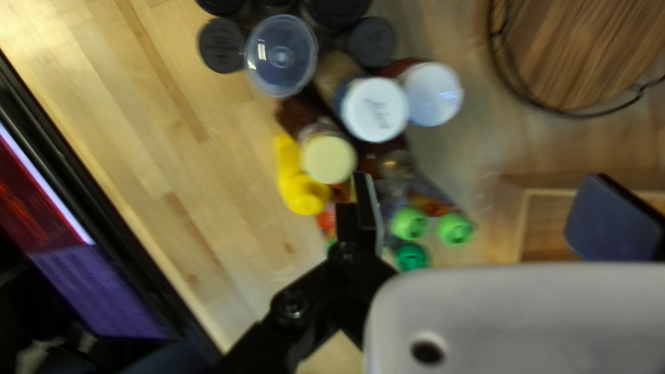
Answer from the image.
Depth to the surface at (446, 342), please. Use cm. 7.2 centimeters
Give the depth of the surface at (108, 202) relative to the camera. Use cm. 44.0 centimeters
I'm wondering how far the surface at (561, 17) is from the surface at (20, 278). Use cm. 94.9 centimeters
